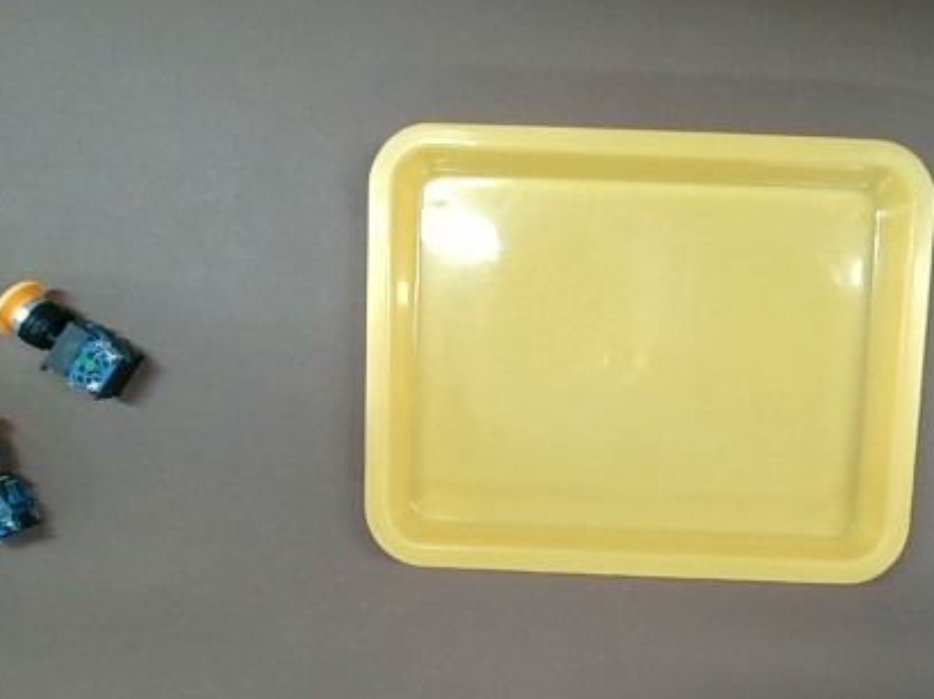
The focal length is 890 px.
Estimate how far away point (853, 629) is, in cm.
57.4
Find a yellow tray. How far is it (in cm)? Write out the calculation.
Location: (645, 338)
Edge pixels: (368, 342), (921, 364)
Apparent size = sqrt((921 - 368)^2 + (364 - 342)^2) = 553 px
True size: about 33.8 cm
Depth = focal length * true size / apparent size = 890 * 33.8 / 553 = 54.4 cm
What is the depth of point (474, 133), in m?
0.522
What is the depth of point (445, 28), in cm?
53.7
